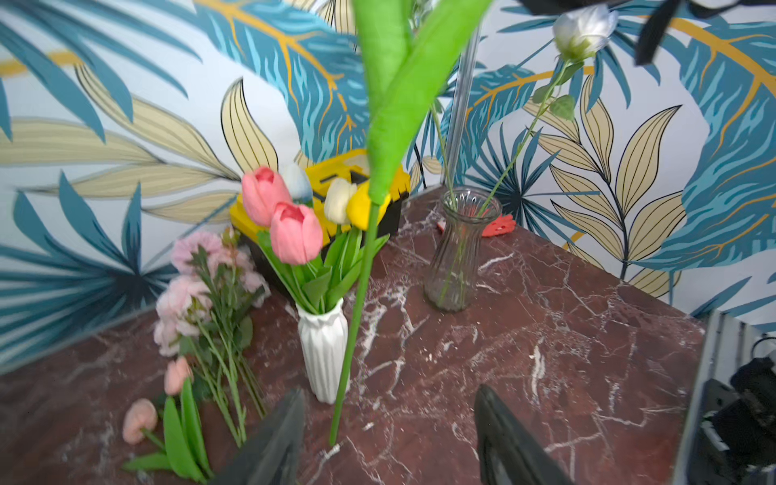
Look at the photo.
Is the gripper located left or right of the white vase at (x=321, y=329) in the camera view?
right
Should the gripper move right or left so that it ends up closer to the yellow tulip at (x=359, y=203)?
left
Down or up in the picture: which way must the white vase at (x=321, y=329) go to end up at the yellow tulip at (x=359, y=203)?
up
